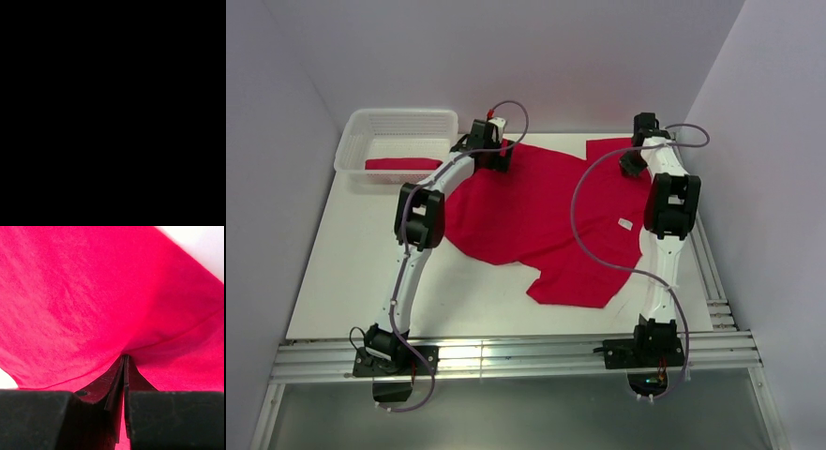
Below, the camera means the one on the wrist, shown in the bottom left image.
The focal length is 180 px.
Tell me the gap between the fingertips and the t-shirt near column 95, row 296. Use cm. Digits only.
5.5
